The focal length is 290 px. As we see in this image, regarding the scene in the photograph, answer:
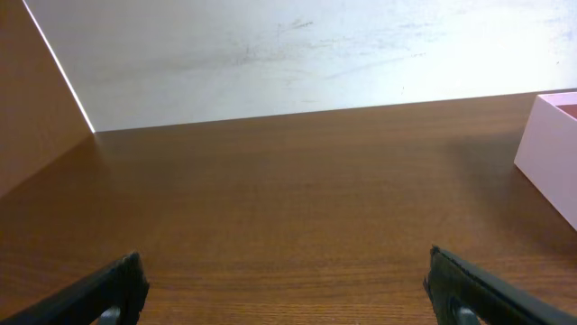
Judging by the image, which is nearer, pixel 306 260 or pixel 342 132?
pixel 306 260

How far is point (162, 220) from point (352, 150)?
0.970ft

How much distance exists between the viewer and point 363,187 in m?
0.383

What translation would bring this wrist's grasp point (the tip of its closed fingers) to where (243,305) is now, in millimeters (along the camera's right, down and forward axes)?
(-40, 94, 168)

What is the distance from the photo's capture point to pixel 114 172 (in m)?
0.515

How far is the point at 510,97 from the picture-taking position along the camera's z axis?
54.9cm

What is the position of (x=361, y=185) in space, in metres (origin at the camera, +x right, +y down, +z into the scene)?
(0.095, 0.029, 0.388)

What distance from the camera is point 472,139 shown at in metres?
0.445

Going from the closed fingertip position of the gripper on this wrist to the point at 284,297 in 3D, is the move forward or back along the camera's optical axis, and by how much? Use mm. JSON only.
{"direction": "forward", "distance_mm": 170}

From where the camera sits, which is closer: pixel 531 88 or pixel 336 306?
pixel 336 306

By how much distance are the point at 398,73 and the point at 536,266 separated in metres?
0.409

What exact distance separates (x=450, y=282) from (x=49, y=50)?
813 millimetres

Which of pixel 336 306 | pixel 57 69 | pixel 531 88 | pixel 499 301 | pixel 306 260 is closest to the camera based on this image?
pixel 499 301

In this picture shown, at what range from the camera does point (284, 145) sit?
513 millimetres

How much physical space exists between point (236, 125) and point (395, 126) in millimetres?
317

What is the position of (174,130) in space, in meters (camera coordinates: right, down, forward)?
(-0.253, -0.074, 0.645)

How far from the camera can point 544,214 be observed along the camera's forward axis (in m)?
0.304

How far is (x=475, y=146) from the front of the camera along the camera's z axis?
1.402 ft

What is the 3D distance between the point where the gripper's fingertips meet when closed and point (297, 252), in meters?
0.221

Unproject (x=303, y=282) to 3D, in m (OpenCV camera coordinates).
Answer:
(0.014, 0.112, 0.276)

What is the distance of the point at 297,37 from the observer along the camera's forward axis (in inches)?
21.62

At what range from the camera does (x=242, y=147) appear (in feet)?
1.732

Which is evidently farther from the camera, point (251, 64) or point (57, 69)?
point (57, 69)

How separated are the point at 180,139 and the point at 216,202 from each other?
0.834 ft

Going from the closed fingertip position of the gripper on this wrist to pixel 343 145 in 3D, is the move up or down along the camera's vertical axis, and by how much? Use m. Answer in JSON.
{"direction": "up", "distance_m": 0.064}

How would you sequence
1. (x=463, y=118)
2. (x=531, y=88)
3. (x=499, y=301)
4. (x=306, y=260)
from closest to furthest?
(x=499, y=301)
(x=306, y=260)
(x=463, y=118)
(x=531, y=88)

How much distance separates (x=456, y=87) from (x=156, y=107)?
0.634 meters
